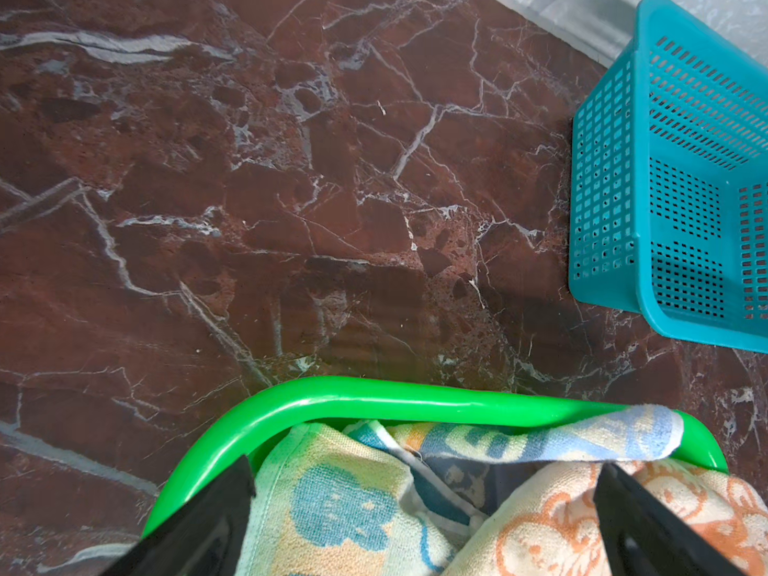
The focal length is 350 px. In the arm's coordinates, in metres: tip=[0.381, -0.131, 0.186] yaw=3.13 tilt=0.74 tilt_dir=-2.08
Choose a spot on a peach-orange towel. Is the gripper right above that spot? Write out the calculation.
Peach-orange towel: at (573, 531)
Where the gripper would land: (319, 400)
Gap right in the image ≈ 0.126 m
Gap up in the image ≈ -0.062 m
Image right, in the arm's axes = (cos(yaw), sin(yaw)) = (cos(3.13), sin(3.13)) = (-1.000, 0.012)
Image up, in the arm's axes = (-sin(yaw), cos(yaw)) = (-0.012, -1.000)
Move = gap right × image right + gap up × image up = 0.126 × (-1.000, 0.012) + (-0.062) × (-0.012, -1.000) = (-0.125, 0.064) m
Goal = tip + move = (0.381, -0.131) + (-0.125, 0.064) = (0.256, -0.067) m
Length of the move = √((-0.125)² + 0.064²) = 0.140 m
Lined up (within 0.02 m)? 0.140 ≥ 0.02, so no
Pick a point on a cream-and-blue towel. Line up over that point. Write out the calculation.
Cream-and-blue towel: at (335, 514)
Where the gripper would land: (319, 400)
Gap right in the image ≈ 0.004 m
Gap up in the image ≈ -0.052 m
Image right, in the arm's axes = (cos(yaw), sin(yaw)) = (cos(3.13), sin(3.13)) = (-1.000, 0.012)
Image up, in the arm's axes = (-sin(yaw), cos(yaw)) = (-0.012, -1.000)
Move = gap right × image right + gap up × image up = 0.004 × (-1.000, 0.012) + (-0.052) × (-0.012, -1.000) = (-0.003, 0.052) m
Goal = tip + move = (0.381, -0.131) + (-0.003, 0.052) = (0.378, -0.079) m
Length of the move = √((-0.003)² + 0.052²) = 0.052 m
Lined up to begin with (within 0.02 m)? 0.052 ≥ 0.02, so no
